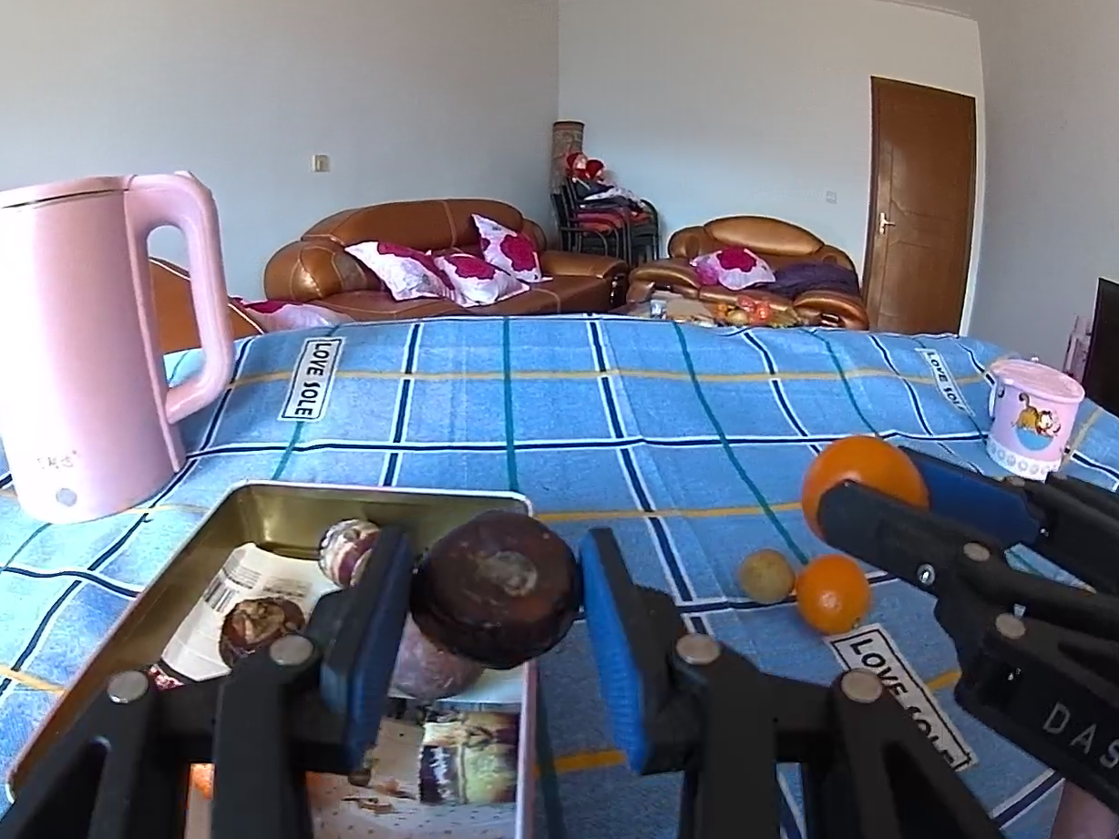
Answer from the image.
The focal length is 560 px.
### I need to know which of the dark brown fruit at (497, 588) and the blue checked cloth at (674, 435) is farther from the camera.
blue checked cloth

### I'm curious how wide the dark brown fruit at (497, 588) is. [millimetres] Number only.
34

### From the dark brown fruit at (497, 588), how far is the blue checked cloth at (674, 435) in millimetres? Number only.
305

